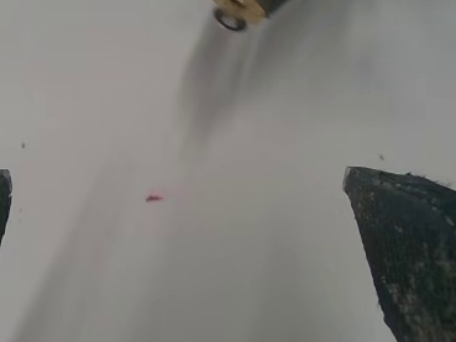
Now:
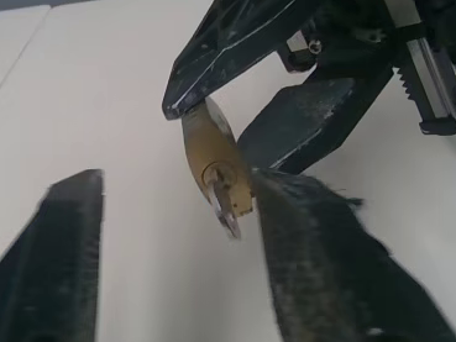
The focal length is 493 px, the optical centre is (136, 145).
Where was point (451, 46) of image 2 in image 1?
moved
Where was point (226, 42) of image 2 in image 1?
moved
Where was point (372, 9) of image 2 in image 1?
moved
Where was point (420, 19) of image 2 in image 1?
moved
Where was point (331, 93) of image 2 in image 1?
moved
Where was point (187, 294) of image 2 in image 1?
[173, 72]
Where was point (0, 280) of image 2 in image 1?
on the gripper
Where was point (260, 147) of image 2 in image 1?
moved
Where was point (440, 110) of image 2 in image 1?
moved
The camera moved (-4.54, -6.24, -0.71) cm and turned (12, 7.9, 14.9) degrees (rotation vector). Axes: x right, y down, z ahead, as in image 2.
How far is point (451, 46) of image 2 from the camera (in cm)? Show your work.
Same point in image 1: it moved, so can't triangulate
Estimated depth ≈ 14.2 cm
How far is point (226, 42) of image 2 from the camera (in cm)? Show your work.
Same point in image 1: it moved, so can't triangulate
Estimated depth ≈ 11.8 cm
